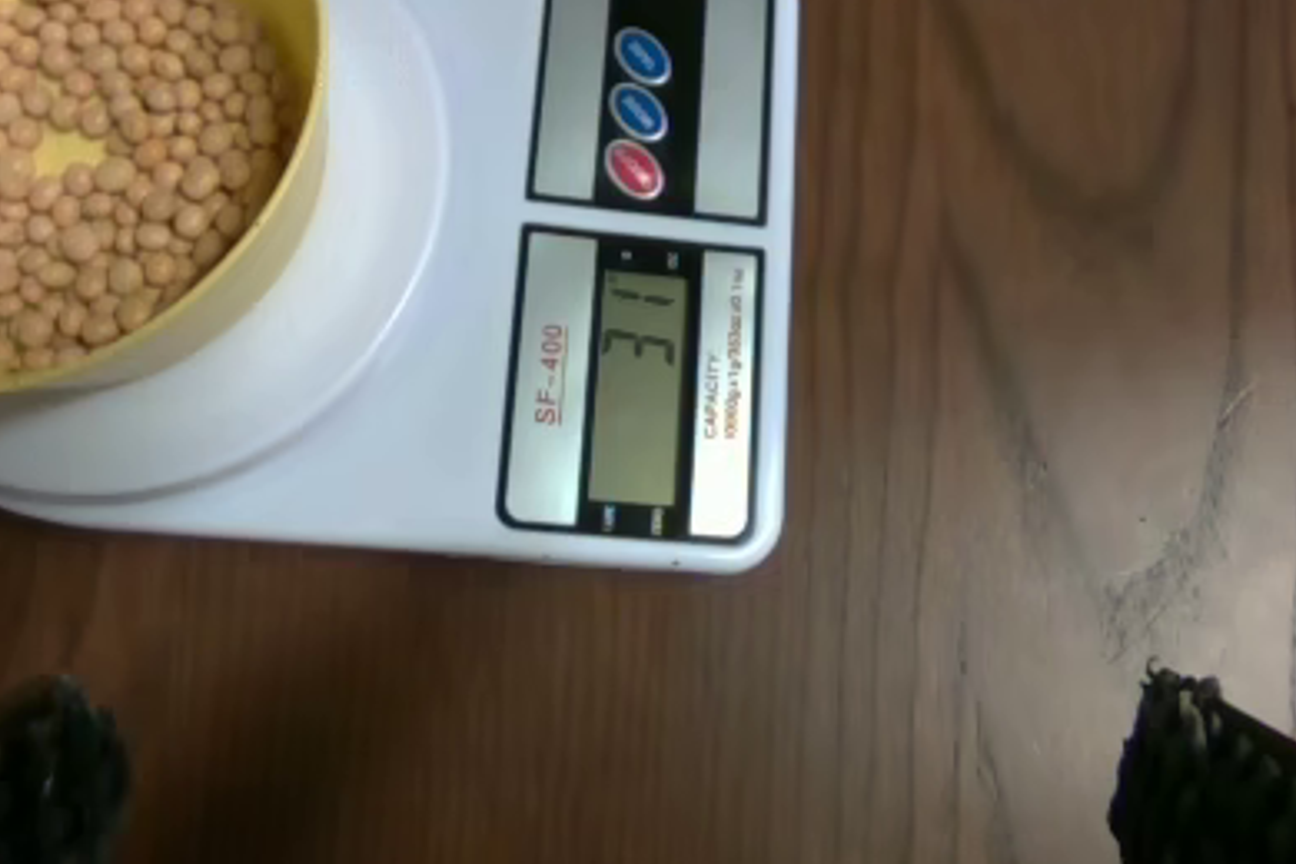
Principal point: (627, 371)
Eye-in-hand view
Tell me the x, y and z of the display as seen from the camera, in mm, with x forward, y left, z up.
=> [244, -2, 16]
